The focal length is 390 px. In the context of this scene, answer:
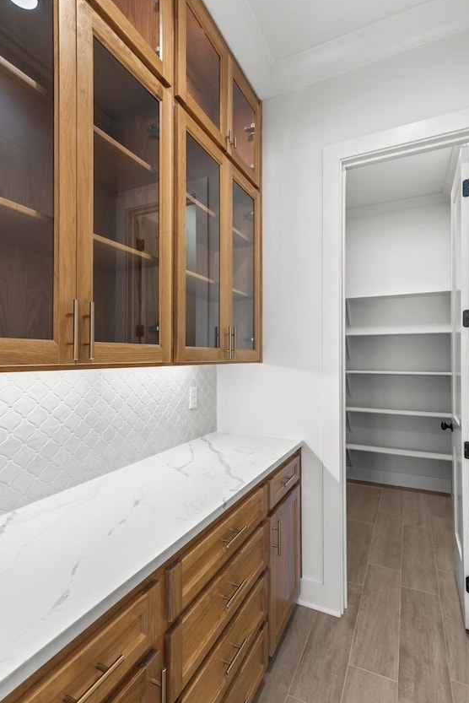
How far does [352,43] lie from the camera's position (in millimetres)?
1910

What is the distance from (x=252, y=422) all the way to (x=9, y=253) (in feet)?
5.36

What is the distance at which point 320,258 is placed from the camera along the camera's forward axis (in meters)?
2.05

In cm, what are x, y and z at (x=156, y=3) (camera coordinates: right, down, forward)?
(-27, -119, 129)

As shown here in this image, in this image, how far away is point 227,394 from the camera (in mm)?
2305

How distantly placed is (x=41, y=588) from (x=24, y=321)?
557 millimetres

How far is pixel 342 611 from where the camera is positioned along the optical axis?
2035mm

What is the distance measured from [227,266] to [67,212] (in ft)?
2.99

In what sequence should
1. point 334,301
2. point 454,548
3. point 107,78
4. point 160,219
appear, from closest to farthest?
point 107,78 → point 160,219 → point 334,301 → point 454,548

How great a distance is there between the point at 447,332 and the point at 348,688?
9.37ft

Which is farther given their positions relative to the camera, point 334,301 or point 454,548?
point 454,548

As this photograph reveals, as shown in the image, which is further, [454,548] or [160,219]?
[454,548]

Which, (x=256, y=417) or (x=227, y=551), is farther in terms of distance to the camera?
(x=256, y=417)

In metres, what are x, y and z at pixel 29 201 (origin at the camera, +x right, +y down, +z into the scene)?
(-0.47, -0.35, 0.88)

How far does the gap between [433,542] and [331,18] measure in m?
3.22

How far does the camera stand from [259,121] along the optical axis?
7.13 ft

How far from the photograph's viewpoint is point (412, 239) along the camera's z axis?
3.73 meters

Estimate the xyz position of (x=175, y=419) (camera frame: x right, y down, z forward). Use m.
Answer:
(-0.29, 0.33, 1.90)

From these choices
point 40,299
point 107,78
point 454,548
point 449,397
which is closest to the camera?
point 40,299

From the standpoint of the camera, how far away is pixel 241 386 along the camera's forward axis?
7.44 ft

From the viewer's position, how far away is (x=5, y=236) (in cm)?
85

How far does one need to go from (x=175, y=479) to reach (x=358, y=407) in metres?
3.04

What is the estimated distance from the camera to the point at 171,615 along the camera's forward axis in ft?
3.13
